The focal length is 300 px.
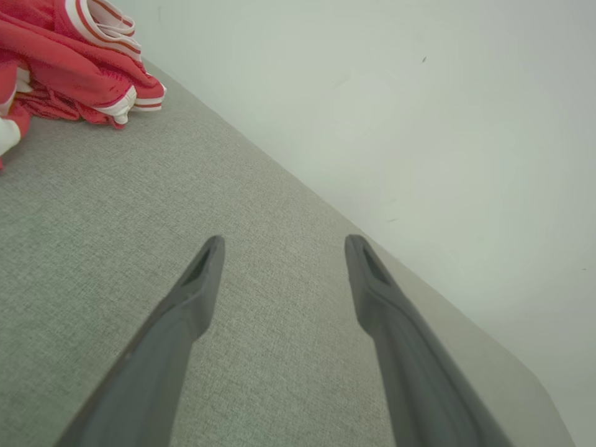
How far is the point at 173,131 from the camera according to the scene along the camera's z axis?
1.026 ft

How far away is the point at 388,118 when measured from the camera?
0.56 metres

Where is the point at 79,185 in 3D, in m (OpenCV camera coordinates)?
(-0.153, -0.027, 0.198)

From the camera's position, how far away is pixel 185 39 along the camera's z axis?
53.0cm

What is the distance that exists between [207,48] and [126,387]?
60.4 cm

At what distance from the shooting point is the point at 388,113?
557 millimetres

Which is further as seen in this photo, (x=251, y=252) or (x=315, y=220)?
(x=315, y=220)

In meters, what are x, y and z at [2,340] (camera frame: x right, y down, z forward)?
(-0.141, 0.056, 0.127)

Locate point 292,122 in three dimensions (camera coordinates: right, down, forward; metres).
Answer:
(-0.011, -0.193, 0.579)

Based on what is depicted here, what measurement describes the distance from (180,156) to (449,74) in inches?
18.70

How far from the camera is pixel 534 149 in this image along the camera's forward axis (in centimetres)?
55.8

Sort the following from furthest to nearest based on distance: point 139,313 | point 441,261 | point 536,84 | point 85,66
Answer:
point 441,261 > point 536,84 > point 85,66 > point 139,313

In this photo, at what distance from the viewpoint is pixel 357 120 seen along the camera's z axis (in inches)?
22.31

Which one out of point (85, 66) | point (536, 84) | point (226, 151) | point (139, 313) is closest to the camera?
point (139, 313)

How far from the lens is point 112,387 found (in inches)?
2.13

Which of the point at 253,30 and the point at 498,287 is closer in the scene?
the point at 253,30

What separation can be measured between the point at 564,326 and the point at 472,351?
491 mm

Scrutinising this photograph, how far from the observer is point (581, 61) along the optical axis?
0.49 meters

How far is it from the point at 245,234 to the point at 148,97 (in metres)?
0.16

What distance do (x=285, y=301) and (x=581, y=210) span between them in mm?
676

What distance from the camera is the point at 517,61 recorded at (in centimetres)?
50.2

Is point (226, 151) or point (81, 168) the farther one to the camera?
point (226, 151)

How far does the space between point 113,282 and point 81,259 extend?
0.02 metres
